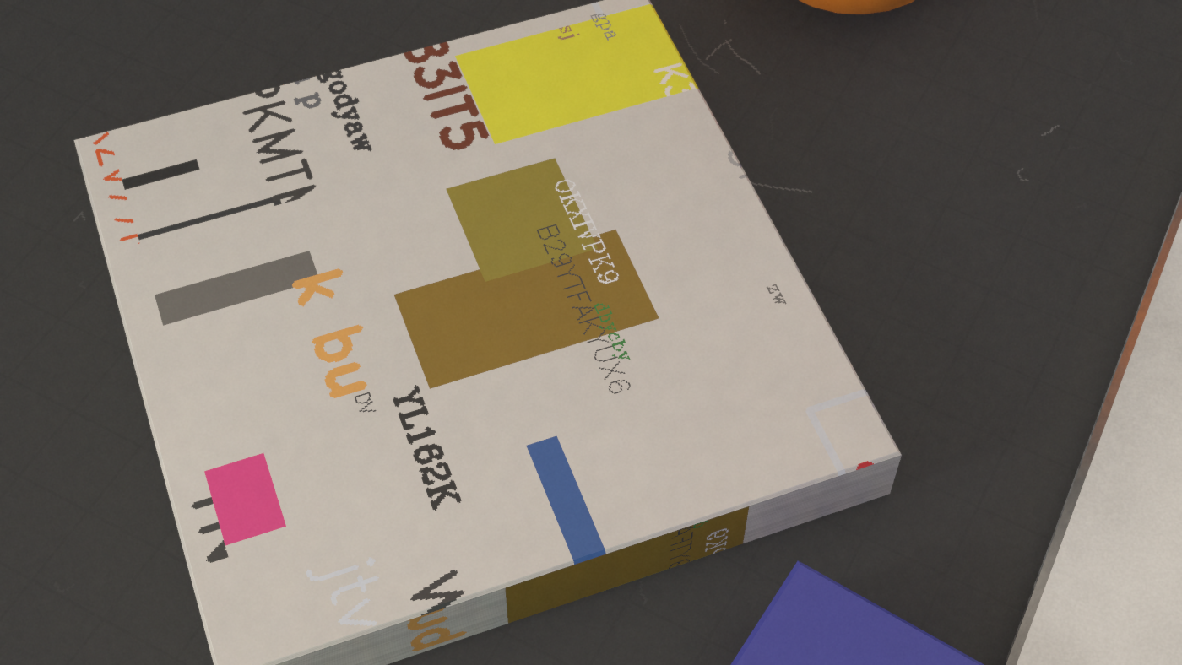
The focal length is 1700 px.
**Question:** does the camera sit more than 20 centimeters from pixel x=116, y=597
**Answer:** Yes

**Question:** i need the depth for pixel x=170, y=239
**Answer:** ~43.6 centimeters

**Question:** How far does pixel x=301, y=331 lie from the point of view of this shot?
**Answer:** ~42.0 centimeters

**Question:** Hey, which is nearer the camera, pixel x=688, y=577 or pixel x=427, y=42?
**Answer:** Pixel x=688, y=577

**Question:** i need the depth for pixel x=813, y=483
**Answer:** ~39.6 centimeters

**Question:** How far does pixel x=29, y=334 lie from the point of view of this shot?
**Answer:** ~44.3 centimeters

